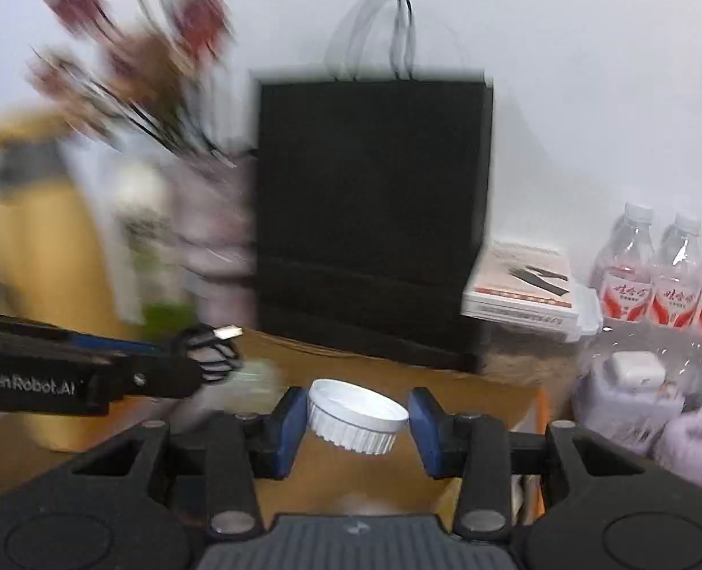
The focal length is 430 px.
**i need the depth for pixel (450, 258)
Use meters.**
0.382

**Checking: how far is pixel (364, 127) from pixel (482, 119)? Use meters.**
0.111

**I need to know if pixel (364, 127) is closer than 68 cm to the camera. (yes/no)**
Yes.

